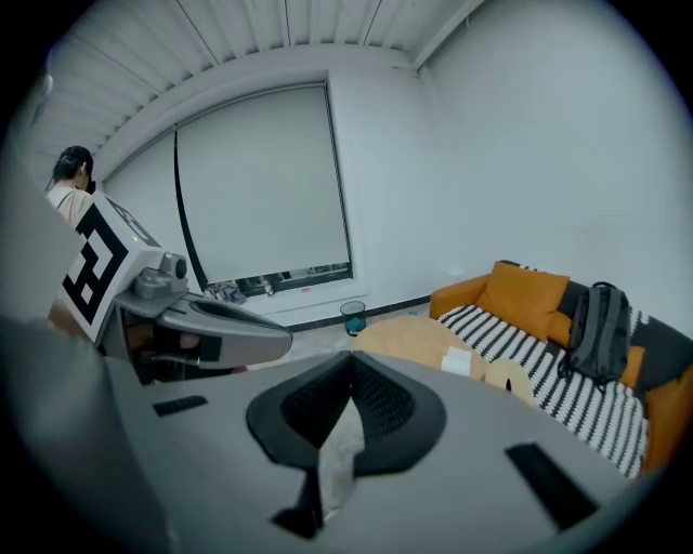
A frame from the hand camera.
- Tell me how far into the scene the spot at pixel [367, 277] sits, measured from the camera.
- The spot at pixel [367, 277] sits about 1.61 m away.
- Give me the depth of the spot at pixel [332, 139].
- It's roughly 1.34 m from the lens.
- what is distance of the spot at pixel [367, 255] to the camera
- That's 1.55 m.
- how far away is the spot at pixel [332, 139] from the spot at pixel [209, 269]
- Looks like 1.92 m.
